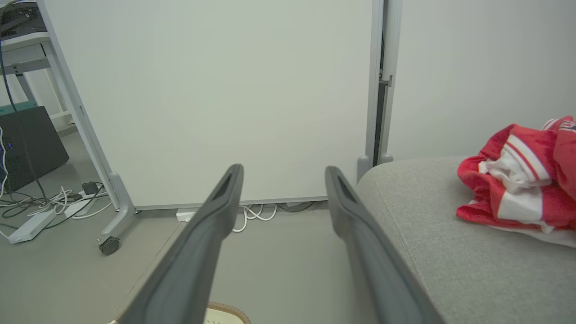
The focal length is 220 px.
Query: What's the distance from my viewpoint to the seat located at <450, 233>? Use mm.
Result: 281 mm
Query: What's the 3D distance the seat located at <450, 233> to the clothing located at <517, 180>? Use mm.
Result: 98 mm
Query: How far does the clothing located at <517, 180> lie from the point of view of this shot? Use mm.
Result: 241 mm
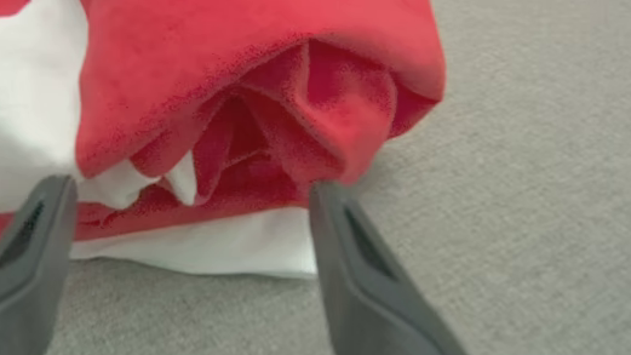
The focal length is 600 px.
Query: What's the distance from my viewpoint to the spot at <533, 170>? Use mm.
Result: 239 mm
Query: What's the 3D distance the spot at <623, 193> to the spot at <533, 170>? Use mm.
Result: 31 mm
Query: How far does the spot at <236, 256> lie from the point of view of this shot? Use mm.
Result: 173 mm
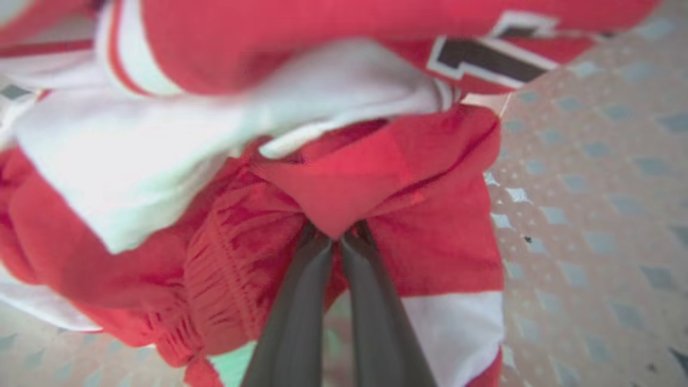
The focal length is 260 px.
Query: What's the distance from my viewpoint to the spot at <106, 366>? Use mm.
Result: 110 mm
Query: What's the 3D distance the spot at <60, 362> to the spot at <106, 366>? Use mm.
Result: 18 mm
Query: How far does the spot at <60, 362> lie from the point of view of this shot? Use mm.
Result: 103 mm
